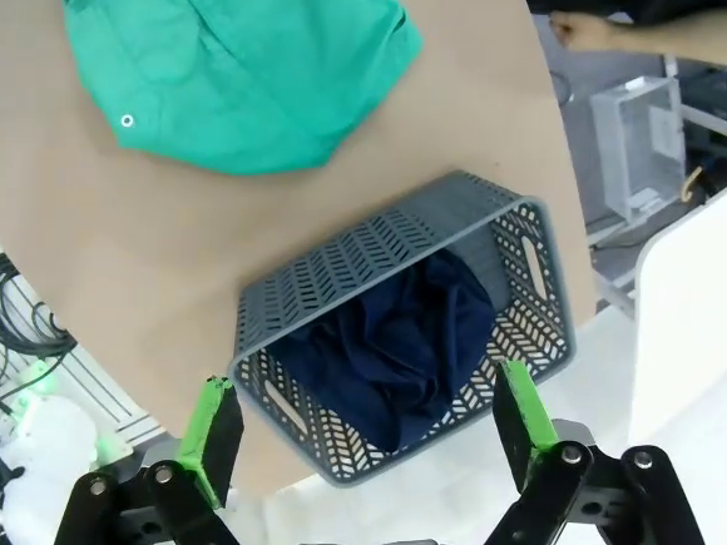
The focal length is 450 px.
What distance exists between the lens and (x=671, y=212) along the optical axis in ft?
5.70

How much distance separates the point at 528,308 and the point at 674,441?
4.114 ft

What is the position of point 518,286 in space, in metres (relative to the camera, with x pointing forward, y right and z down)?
(0.518, 0.182, 0.016)

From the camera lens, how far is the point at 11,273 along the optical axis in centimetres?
50.8

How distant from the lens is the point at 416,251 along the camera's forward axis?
36.2 cm

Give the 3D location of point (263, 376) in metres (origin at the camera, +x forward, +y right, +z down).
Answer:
(0.428, -0.097, 0.100)

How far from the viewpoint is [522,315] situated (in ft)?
1.73

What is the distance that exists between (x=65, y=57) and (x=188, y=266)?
23.9cm

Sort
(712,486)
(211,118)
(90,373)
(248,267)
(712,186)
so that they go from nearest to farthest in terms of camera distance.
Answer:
(211,118) < (248,267) < (90,373) < (712,486) < (712,186)

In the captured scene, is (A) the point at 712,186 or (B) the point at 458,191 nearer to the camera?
(B) the point at 458,191

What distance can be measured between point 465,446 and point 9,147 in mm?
1694

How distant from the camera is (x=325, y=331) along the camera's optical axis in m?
0.40

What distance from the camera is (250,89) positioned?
35.4 centimetres

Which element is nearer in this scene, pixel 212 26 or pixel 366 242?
pixel 212 26

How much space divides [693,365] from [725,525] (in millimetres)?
680

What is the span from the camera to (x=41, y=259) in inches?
15.22

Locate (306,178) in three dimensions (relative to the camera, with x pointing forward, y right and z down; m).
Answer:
(0.426, -0.054, -0.089)

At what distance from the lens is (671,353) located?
0.78 meters

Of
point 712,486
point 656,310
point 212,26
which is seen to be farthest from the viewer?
point 712,486

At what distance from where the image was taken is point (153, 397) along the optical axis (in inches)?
19.44

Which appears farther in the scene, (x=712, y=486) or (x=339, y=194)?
(x=712, y=486)

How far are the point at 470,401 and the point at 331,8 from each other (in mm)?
413

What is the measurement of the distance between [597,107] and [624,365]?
101.0 centimetres
